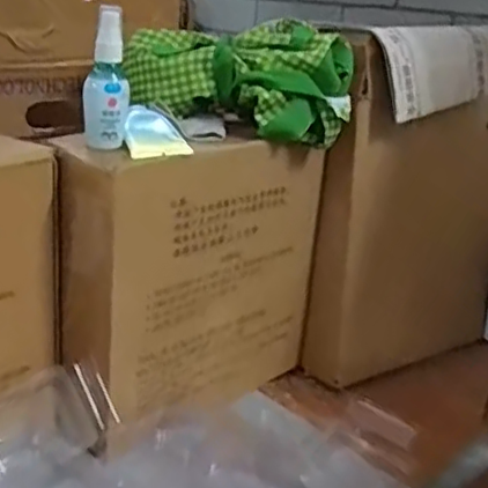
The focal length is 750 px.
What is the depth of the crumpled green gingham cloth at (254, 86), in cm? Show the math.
Edge pixels: (122, 58), (349, 88)
True size ≈ 22.4 cm
Size in pixels = √((349 - 122)² + (88 - 58)²) = 229 px
Depth = focal length × true size / size in pixels = 750 × 22.4 / 229 = 73.4 cm
